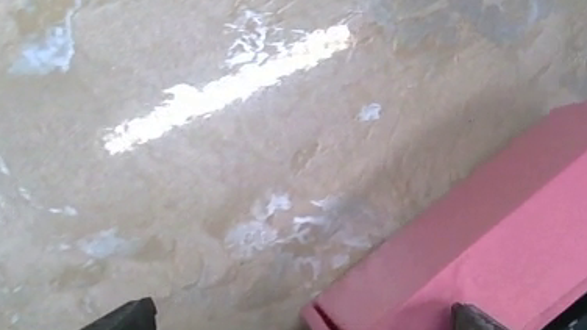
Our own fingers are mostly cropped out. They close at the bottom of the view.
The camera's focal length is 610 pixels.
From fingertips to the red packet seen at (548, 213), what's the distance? about 7 centimetres
